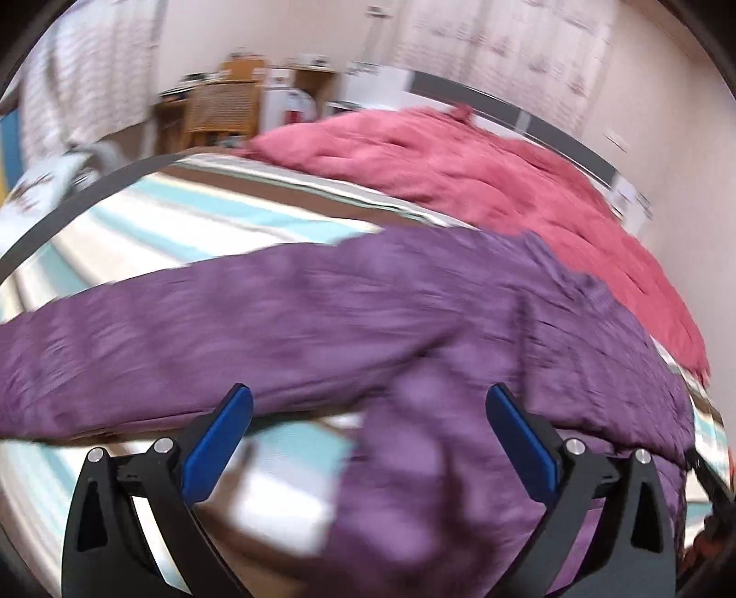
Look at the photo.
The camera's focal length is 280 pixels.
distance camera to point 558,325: 21.3 cm
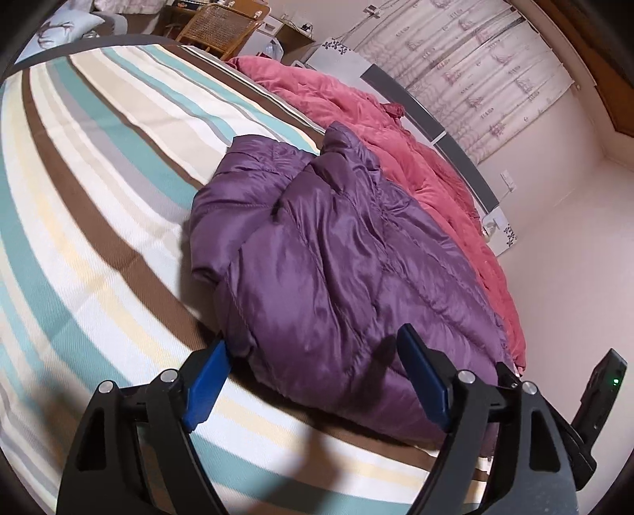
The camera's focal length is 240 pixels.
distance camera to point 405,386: 9.8 cm
